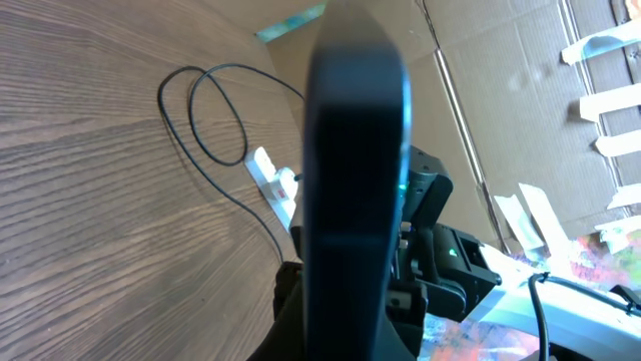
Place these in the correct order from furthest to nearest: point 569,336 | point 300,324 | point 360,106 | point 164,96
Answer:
point 164,96, point 569,336, point 300,324, point 360,106

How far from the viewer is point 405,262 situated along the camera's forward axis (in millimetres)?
279

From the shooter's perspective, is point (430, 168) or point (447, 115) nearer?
point (430, 168)

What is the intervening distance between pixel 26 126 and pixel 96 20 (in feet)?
0.59

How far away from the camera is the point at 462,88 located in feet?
2.85

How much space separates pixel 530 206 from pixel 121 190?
952mm

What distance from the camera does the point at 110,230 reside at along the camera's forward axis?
30.2 cm

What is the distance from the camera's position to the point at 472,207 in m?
0.91

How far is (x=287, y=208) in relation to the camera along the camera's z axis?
2.130 ft

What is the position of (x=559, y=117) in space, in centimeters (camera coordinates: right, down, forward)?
(61.3, -16.4, 82.9)

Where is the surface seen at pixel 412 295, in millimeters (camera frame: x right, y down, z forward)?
(59, 74, 211)

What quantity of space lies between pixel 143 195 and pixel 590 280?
1.10 m

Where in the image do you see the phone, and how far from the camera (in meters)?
[353, 150], 0.042 meters

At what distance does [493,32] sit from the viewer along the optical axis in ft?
2.73

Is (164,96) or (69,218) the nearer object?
(69,218)

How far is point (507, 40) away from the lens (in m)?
0.83

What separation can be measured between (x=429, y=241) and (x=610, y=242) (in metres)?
0.90

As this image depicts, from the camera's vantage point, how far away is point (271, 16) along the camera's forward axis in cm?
84.9

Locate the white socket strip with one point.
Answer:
(272, 181)
